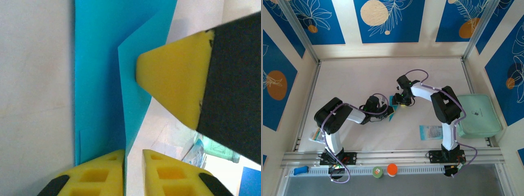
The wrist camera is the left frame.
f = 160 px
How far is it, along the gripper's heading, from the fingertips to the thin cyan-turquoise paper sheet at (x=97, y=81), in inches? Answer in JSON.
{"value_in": 0.2}
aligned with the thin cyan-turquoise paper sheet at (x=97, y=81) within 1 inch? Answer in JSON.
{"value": false}
